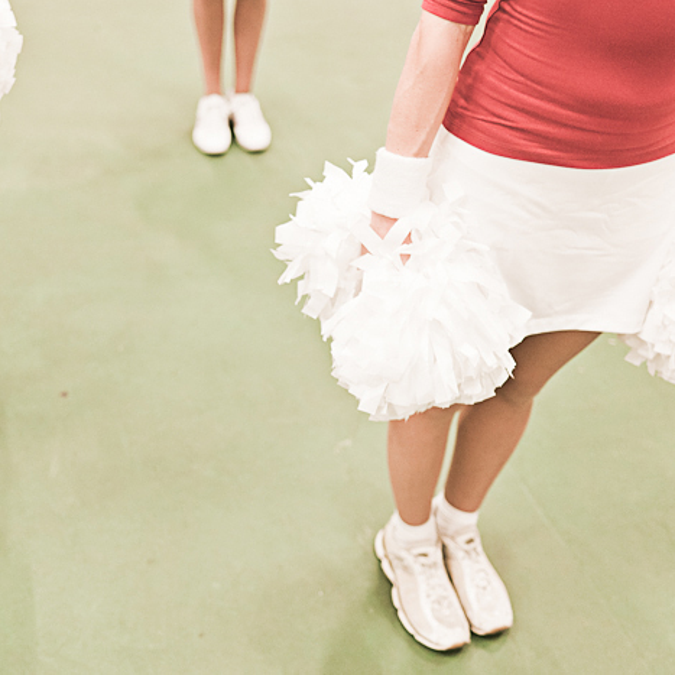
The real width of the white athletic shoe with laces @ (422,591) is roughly 9 cm.
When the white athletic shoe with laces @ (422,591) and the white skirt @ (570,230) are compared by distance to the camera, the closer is the white skirt.
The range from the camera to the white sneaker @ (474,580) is 156 cm.
